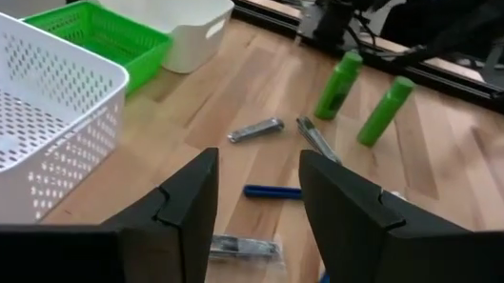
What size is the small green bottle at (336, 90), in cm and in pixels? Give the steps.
True size: about 10.0 cm
Endpoints: (322, 118), (356, 52)
Size in the image = sqrt((356 - 322)^2 + (118 - 52)^2) = 74 px
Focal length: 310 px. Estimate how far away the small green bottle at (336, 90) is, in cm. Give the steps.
Distance from the camera = focal length * true size / size in the image = 310 * 10.0 / 74 = 41.9 cm
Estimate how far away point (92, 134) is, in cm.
25.7
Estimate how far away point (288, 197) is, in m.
0.317
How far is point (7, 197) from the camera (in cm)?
19.9
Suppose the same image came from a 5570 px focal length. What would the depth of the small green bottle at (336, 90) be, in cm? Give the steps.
Distance from the camera = focal length * true size / size in the image = 5570 * 10.0 / 74 = 752.7 cm
